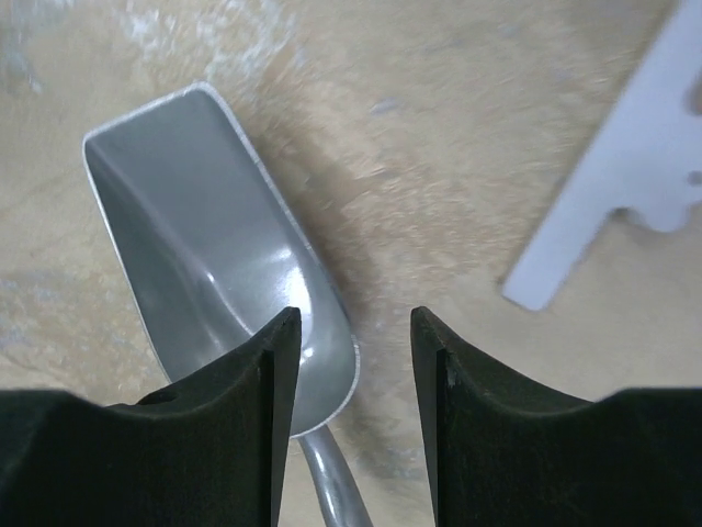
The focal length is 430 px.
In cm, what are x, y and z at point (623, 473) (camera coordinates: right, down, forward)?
(2.2, 1.7, 3.6)

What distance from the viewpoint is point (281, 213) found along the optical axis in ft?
0.61

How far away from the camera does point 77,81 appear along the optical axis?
0.17 m

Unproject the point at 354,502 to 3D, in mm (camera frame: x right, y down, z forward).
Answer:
(-2, 107, 196)

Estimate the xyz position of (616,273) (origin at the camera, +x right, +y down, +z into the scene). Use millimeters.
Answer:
(117, 2, 193)

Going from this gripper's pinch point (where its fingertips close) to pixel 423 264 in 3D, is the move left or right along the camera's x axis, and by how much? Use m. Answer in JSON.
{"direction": "right", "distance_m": 0.031}

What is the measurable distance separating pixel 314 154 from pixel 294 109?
0.02 meters

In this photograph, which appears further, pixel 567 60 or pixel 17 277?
pixel 17 277

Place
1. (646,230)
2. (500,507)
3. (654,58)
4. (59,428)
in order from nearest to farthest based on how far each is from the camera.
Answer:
(59,428) → (500,507) → (654,58) → (646,230)

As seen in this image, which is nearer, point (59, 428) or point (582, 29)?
point (59, 428)

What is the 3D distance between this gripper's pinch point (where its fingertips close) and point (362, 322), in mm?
57

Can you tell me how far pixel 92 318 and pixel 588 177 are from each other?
0.23 meters

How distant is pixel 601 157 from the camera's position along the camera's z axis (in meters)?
0.17

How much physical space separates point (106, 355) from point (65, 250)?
57 mm

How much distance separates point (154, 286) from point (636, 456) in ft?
0.60

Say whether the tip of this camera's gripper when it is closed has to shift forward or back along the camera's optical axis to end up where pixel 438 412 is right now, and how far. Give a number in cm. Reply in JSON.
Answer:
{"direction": "back", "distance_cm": 5.0}

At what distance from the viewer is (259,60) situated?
16.6 centimetres

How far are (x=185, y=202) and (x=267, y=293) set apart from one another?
0.174 feet

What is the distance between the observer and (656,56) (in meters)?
0.16

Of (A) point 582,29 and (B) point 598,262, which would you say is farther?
(B) point 598,262

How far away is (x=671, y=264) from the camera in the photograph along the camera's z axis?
190 mm

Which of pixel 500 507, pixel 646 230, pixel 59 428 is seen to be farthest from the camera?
pixel 646 230

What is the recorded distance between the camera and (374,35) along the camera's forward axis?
162mm

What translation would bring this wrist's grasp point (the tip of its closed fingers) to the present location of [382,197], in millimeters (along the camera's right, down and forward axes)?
(11, -47, 34)

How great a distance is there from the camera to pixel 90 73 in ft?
0.56

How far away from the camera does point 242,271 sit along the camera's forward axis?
0.20 metres

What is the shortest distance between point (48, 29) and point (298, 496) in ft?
0.84
